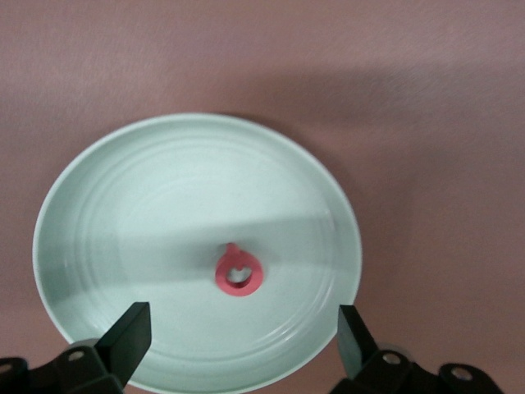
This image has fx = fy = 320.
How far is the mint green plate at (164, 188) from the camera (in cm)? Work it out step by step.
Physical span ≈ 20.2 cm
Edge pixels: (33, 254), (361, 254)
Apparent span = 361 - 33 = 328 px
Distance = focal length * physical span / apparent span = 320 * 20.2 / 328 = 19.7 cm
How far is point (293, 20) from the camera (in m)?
0.18
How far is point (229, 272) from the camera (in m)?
0.23
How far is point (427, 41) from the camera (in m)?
0.18
